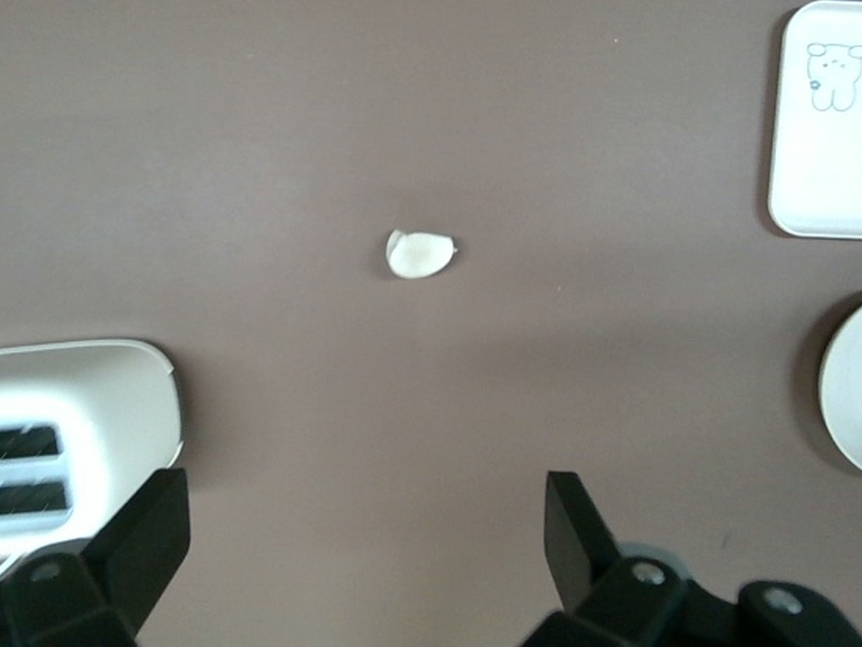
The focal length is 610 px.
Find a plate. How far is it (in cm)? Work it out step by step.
Position in the image: (836, 144)
Edges: (835, 0), (835, 237)
Size in the image = 237 - 0 = 237 px
Physical size: about 22.6 cm
Distance = focal length * physical size / size in the image = 610 * 22.6 / 237 = 58.2 cm
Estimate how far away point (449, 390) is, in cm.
59.5
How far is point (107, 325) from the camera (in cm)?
57.9
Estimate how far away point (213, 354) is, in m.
0.58
